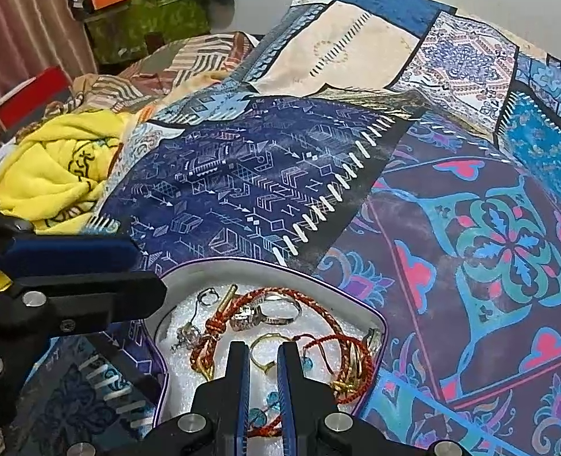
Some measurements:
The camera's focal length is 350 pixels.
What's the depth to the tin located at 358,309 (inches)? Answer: 5.5 inches
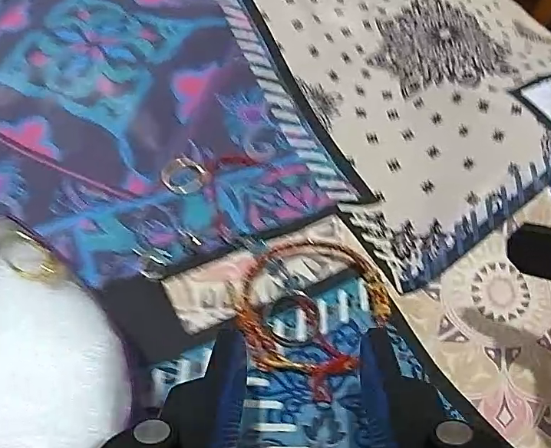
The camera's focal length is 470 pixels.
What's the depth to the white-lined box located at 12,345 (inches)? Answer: 5.3 inches
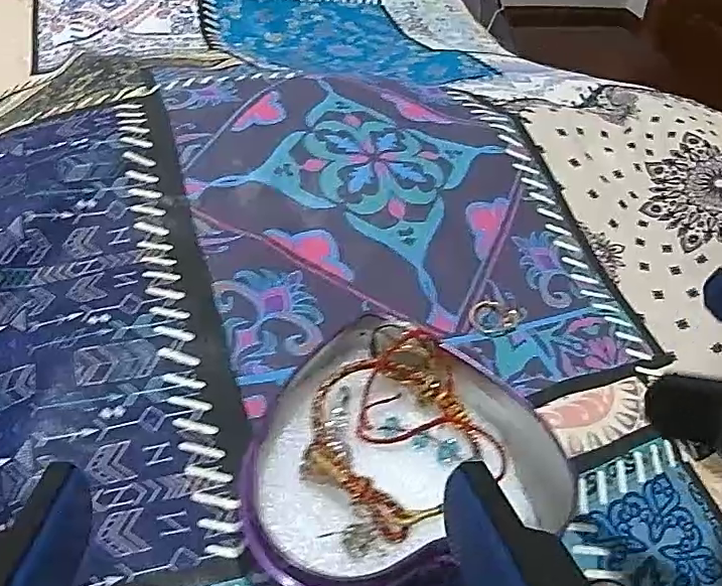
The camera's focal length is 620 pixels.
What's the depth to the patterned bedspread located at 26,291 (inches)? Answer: 8.9 inches
